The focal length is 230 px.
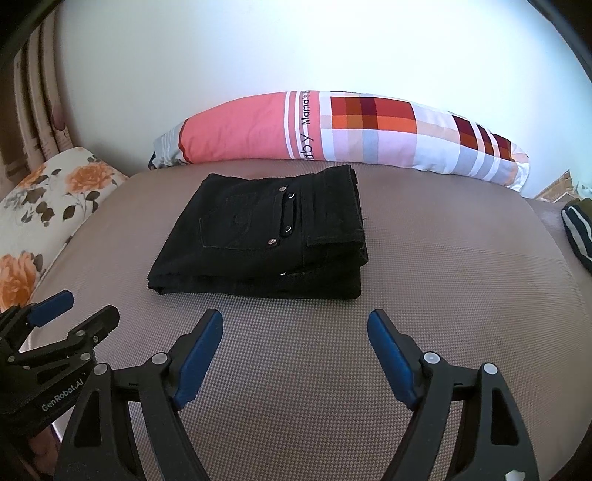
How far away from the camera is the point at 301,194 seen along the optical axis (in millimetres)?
301

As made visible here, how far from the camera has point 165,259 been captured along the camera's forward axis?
0.856 ft

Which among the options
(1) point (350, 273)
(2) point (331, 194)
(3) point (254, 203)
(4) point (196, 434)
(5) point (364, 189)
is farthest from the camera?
(5) point (364, 189)

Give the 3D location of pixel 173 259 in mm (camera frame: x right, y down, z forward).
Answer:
(-153, 10, 260)

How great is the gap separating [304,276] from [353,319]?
66 millimetres

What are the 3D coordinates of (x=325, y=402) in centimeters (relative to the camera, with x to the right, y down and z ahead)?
(2.6, 12.8, 16.3)

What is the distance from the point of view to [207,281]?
9.40 inches

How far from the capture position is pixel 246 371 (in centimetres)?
18.8

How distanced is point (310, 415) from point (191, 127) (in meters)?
0.629

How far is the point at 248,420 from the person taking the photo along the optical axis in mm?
155

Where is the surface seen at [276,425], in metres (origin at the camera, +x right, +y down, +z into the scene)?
(-0.015, 0.145, 0.151)

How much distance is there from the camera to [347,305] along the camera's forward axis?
22.8cm

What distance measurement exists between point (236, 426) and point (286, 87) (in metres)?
0.604

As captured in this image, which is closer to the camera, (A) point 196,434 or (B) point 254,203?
(A) point 196,434

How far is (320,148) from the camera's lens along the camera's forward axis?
43.5 cm

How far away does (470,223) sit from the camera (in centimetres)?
30.3

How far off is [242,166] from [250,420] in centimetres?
48.5

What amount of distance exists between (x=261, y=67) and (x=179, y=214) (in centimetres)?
39.2

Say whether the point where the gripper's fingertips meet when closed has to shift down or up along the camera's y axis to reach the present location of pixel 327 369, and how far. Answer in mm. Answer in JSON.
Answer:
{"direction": "down", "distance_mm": 69}

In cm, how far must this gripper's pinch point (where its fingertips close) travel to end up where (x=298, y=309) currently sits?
10.4

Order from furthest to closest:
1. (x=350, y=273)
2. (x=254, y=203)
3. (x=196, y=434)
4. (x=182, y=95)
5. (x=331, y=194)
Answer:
(x=182, y=95) > (x=254, y=203) > (x=331, y=194) > (x=350, y=273) > (x=196, y=434)

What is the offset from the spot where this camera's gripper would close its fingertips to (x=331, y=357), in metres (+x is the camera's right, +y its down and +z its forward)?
(0.032, 0.060, 0.063)

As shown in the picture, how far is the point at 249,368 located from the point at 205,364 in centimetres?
12.3

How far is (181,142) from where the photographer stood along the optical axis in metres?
0.497

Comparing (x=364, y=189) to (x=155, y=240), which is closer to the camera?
(x=155, y=240)

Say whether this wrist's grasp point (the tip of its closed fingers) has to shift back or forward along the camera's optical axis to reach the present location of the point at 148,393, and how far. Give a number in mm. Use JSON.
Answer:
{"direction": "back", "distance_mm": 78}

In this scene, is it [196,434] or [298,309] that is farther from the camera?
[298,309]
